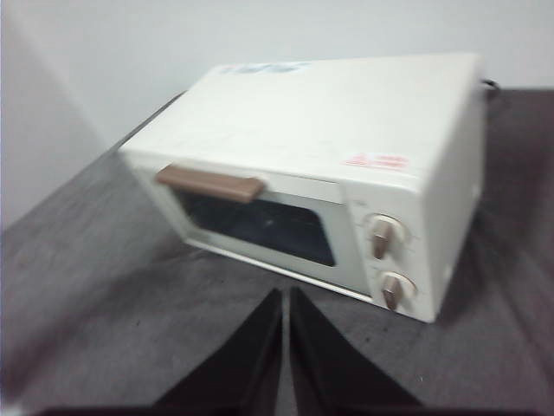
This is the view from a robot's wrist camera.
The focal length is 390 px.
Kindly provide the distance between pixel 231,49 and pixel 105,308. Report lengths in mm.
Answer: 636 mm
Next: pixel 231,49 or pixel 36,373, which is closer to the camera?
Answer: Pixel 36,373
If I'm looking through this camera, how far away is pixel 105,308? Report lengths in mm.
Answer: 571 mm
Do you think pixel 89,233 or pixel 77,387 is closer to the camera?
Answer: Pixel 77,387
